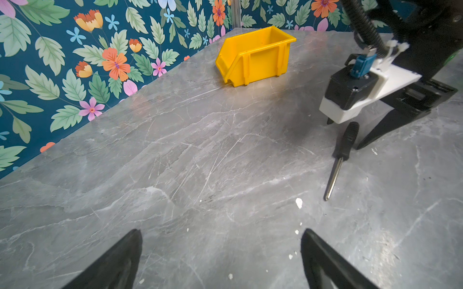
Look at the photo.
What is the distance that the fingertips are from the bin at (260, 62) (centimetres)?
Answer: Around 40.2 cm
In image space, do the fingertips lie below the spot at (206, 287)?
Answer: No
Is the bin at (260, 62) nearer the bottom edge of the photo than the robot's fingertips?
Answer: No
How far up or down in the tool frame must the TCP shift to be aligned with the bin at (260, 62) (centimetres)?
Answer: 7.8 cm up
